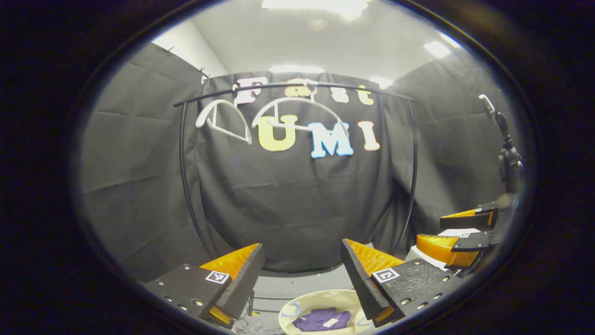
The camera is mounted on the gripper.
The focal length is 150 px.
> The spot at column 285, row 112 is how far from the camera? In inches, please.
approximately 42.8 in
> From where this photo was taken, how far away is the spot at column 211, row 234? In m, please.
approximately 0.897 m
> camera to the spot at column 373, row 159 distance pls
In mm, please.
approximately 1072 mm
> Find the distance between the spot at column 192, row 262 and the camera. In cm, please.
approximately 64.8 cm
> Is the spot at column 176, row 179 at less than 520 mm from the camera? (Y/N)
N
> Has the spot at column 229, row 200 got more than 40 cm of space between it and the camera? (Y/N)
Y
